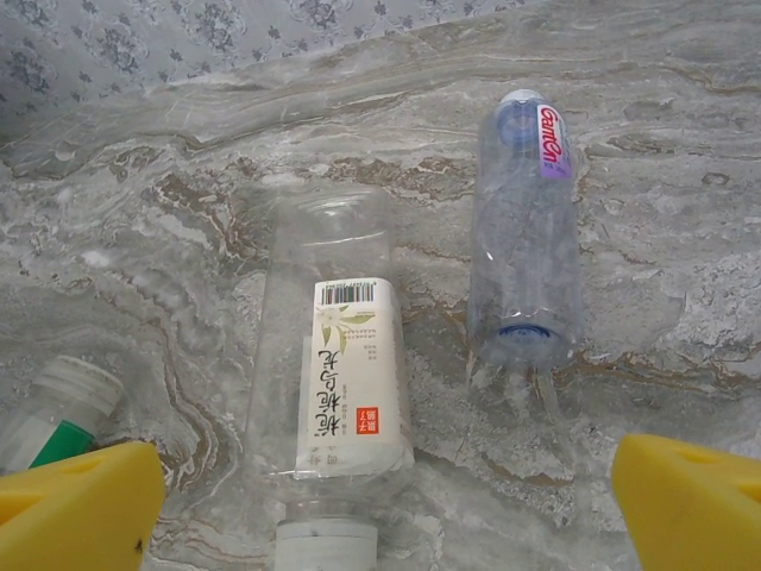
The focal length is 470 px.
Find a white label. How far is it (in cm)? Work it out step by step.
Location: (338, 381)
Endpoints: (352, 278), (352, 475)
Size in pixels = 475 − 278 = 197 px
Actual size ≈ 8.9 cm
Depth = focal length × actual size ÷ size in pixels = 470 × 8.9 ÷ 197 = 21.2 cm
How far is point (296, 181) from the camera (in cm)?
36.1
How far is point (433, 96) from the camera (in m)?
0.388
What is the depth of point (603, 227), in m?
0.275
